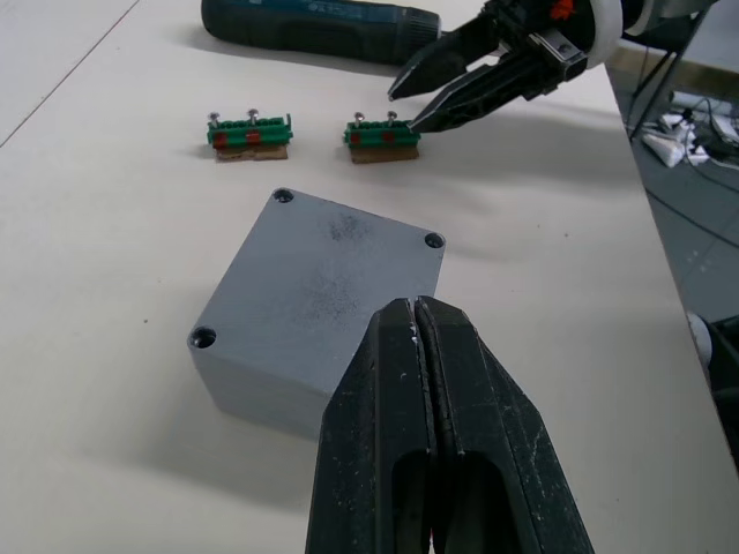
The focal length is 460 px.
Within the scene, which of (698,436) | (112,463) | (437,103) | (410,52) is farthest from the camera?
(410,52)

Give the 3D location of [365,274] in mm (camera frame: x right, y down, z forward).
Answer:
(-2, 0, 163)

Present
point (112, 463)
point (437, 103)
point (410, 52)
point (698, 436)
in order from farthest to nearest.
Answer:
point (410, 52) → point (437, 103) → point (698, 436) → point (112, 463)

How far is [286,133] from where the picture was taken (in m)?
0.28

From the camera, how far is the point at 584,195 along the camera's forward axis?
0.29 meters

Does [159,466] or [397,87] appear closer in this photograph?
[159,466]

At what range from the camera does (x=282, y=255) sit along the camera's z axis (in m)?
0.16

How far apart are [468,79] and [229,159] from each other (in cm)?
14.4

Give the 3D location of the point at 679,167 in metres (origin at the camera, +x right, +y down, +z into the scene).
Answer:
(0.971, -0.336, 1.409)

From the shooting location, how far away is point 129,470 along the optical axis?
0.16 metres

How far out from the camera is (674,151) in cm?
136.0

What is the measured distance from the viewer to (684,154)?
4.529ft

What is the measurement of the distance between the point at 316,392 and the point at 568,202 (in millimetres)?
220

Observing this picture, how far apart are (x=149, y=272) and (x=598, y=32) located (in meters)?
0.26

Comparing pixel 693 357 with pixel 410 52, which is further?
pixel 410 52

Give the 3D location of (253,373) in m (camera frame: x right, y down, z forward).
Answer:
(-0.036, 0.030, 0.141)

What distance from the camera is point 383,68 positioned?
346 millimetres

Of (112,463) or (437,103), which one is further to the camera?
(437,103)

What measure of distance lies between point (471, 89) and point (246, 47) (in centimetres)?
19.0

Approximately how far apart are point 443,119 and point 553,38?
68 mm

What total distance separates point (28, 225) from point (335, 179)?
0.16 m

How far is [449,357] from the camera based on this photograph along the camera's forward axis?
69 millimetres

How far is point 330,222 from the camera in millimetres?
177
